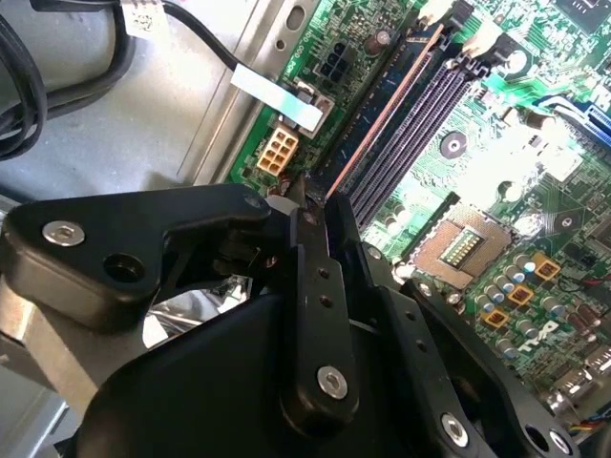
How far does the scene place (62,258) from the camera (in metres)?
0.064

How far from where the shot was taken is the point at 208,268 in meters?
0.104

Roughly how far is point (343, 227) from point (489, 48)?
84 millimetres

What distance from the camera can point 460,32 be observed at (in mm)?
138

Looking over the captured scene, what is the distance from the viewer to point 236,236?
0.103 m

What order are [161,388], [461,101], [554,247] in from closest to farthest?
[161,388] → [461,101] → [554,247]

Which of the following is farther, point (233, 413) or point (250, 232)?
point (250, 232)

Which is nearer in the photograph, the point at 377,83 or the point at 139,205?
the point at 139,205

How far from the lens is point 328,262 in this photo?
10.2 cm

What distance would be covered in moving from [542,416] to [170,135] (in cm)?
17.2

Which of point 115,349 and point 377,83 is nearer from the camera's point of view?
point 115,349

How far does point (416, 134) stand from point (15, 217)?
14.1cm

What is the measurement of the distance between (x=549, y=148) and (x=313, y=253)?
0.134 meters

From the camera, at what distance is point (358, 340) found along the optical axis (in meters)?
0.089

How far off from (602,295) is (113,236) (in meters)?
0.246

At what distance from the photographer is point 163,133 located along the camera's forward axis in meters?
0.176

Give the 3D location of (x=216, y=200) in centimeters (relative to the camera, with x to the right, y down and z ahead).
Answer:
(-2.4, -0.7, 10.3)

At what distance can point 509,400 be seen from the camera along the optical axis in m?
0.083

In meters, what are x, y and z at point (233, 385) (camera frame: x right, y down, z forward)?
(-0.012, 0.027, 0.063)

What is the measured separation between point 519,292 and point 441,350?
0.123 metres

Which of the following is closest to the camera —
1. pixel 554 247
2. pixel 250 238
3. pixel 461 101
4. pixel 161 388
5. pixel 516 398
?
pixel 161 388

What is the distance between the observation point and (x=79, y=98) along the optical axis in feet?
0.522

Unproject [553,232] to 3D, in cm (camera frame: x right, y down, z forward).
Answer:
(12.6, 0.2, 18.9)
